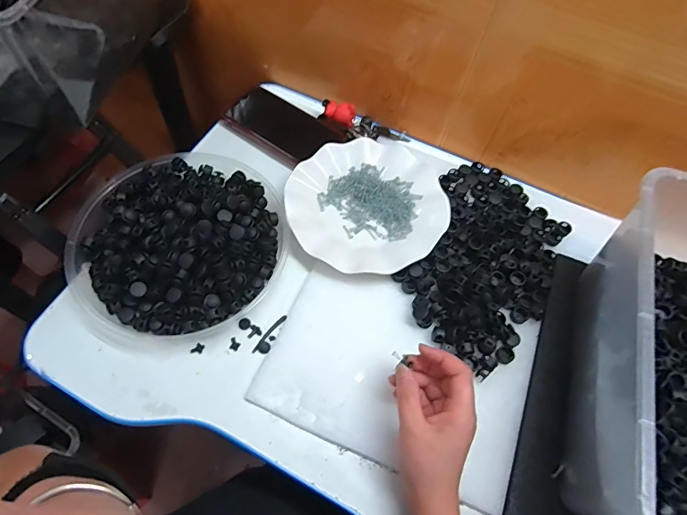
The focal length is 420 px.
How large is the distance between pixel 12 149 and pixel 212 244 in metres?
0.227

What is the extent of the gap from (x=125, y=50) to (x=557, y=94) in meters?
0.477

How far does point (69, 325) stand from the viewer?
0.433 metres

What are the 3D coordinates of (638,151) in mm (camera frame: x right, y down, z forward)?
(319, -116, 480)

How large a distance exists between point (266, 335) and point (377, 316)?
0.118 m

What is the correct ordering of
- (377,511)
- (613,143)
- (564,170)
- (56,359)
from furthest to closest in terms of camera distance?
1. (564,170)
2. (613,143)
3. (56,359)
4. (377,511)

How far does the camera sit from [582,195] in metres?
0.562

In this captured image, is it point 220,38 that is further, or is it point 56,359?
point 220,38

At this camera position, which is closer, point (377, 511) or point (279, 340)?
point (377, 511)

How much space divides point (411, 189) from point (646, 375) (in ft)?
1.001

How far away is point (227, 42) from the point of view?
2.109ft

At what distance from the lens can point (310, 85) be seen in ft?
2.044

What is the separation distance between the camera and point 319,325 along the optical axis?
0.442m

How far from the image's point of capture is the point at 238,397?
0.413m

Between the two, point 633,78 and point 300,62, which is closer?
point 633,78

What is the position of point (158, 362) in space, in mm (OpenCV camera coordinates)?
(-190, 107, 418)

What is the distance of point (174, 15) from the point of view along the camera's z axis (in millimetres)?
520

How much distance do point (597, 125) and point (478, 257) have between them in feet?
0.627

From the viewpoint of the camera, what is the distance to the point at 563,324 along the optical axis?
460 millimetres

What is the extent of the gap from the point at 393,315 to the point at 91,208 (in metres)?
0.360

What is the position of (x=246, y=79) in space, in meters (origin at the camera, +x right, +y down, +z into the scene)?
(-0.165, -0.303, 0.707)

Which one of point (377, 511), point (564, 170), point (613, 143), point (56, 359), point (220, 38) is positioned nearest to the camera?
point (377, 511)

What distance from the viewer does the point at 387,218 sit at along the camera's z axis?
1.662 ft
